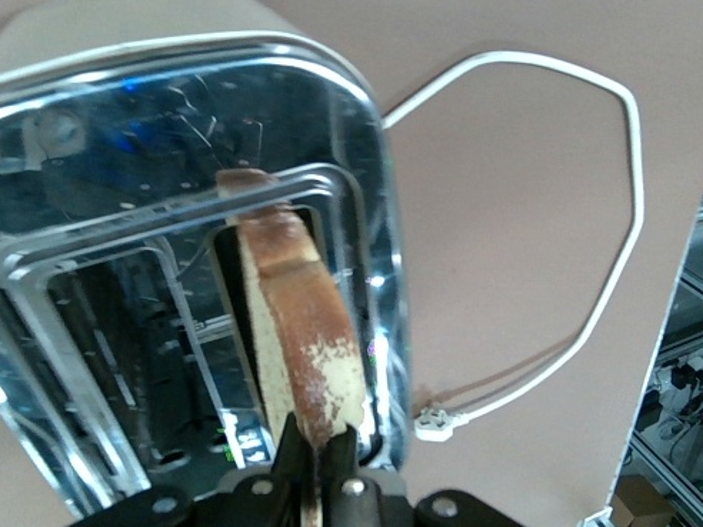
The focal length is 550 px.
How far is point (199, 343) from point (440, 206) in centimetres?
27.7

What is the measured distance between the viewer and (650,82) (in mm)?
446

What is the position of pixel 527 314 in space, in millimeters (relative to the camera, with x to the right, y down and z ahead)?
(175, 51, 547)

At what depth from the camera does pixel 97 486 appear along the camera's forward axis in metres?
0.23

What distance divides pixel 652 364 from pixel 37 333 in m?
0.71

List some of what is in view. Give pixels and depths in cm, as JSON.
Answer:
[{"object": "bread", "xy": [303, 330], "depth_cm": 14.2}]

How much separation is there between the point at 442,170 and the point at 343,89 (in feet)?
0.85

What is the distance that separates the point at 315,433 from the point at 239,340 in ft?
0.24

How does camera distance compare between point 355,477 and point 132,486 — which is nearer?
point 355,477

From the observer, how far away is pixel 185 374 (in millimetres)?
223

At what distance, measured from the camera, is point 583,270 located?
1.777ft

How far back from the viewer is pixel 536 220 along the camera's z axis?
483mm

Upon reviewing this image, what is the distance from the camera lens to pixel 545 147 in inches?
17.46

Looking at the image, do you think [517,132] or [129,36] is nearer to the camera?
[129,36]

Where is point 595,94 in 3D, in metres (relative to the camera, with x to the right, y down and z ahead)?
(0.195, -0.135, 0.432)

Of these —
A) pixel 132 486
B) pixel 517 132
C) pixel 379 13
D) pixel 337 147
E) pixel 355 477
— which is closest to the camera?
pixel 355 477

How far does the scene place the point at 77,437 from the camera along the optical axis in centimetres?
21.1

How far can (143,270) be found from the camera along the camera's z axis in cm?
18.2
